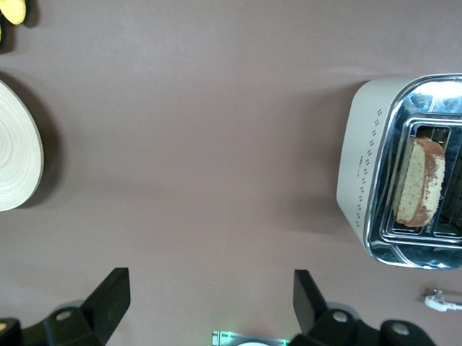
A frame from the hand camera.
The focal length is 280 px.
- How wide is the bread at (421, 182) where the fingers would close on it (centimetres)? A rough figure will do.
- 5 cm
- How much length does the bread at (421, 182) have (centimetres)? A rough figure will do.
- 10 cm
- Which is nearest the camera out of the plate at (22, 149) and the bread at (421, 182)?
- The bread
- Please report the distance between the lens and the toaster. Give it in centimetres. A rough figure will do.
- 32 cm
